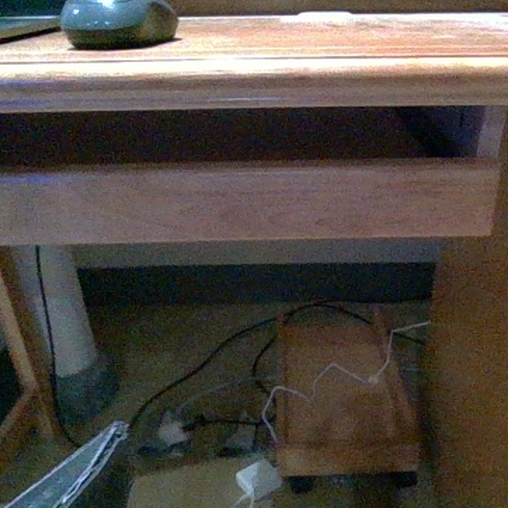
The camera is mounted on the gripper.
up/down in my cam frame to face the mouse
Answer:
Up, toward the mouse.
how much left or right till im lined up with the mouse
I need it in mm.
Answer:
For the mouse: 134 millimeters left.
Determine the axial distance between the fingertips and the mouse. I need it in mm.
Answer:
Roughly 333 millimeters ahead of the tips.
